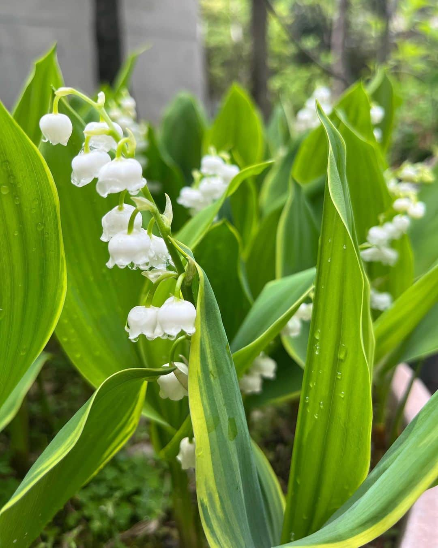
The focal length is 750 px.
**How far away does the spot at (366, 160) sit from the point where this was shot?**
22.3 cm

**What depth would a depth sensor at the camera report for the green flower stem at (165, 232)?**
14.1 cm

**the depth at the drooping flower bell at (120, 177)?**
13.5 cm

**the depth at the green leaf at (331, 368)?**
15.3 cm

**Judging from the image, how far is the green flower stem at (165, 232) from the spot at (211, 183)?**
7.9 cm

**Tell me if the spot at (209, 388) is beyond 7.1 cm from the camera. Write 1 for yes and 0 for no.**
1

